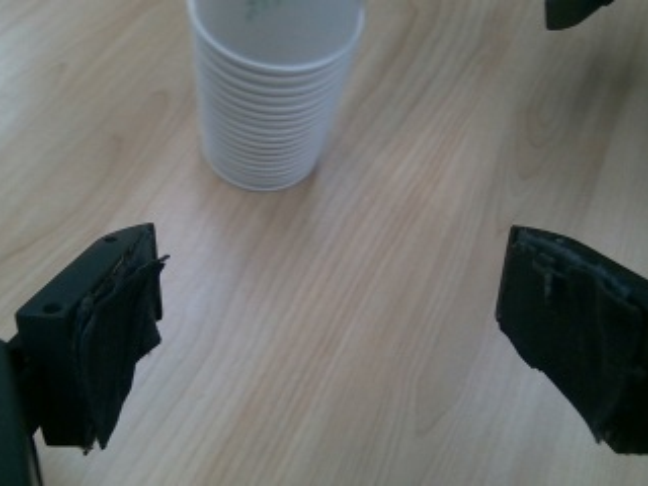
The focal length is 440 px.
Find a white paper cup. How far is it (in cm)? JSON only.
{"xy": [274, 45], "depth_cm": 16.2}
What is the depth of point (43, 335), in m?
0.06
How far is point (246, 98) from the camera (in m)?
0.19
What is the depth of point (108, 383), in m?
0.07
